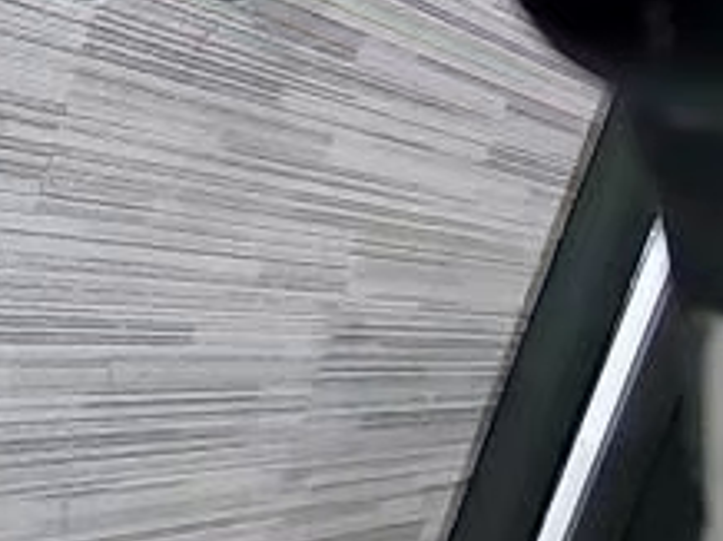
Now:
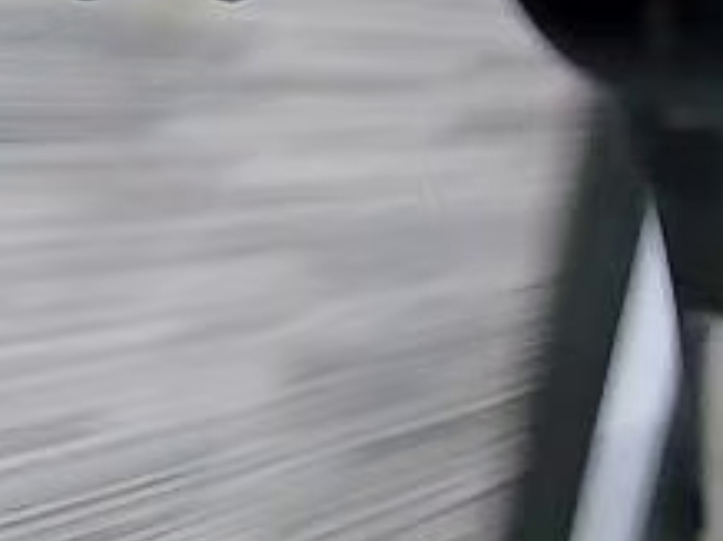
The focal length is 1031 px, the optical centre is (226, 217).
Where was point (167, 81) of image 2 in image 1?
[326, 56]
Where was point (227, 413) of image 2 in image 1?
[298, 349]
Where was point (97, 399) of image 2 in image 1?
[216, 310]
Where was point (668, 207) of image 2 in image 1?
on the gripper
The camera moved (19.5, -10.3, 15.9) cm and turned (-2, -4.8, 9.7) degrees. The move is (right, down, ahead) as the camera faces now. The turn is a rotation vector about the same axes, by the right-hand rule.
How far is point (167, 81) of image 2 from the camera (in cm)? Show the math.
Same point in image 1: (326, 56)
Lens distortion: small
Corrected for the turn = (326, 56) rotated by (2, 4.8, -9.7) degrees = (382, -5)
Shift in x = 382 − 167 = 215 px
Pixels from centre = 382 − 226 = 156 px
Depth = (focal length × move right − pixels from centre × move ahead) ÷ shift = (1031 × 19.5 − 156 × 15.9) ÷ 215 = (20104.5 − 2480.4) ÷ 215 = 17624.1 ÷ 215 = 82.0 cm
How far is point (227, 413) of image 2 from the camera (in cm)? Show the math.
Same point in image 1: (298, 349)
Lens distortion: small
Corrected for the turn = (298, 349) rotated by (2, 4.8, -9.7) degrees = (403, 292)
Shift in x = 403 − 227 = 176 px
Pixels from centre = 403 − 226 = 177 px
Depth = (focal length × move right − pixels from centre × move ahead) ÷ shift = (1031 × 19.5 − 177 × 15.9) ÷ 176 = (20104.5 − 2814.3) ÷ 176 = 17290.2 ÷ 176 = 98.2 cm
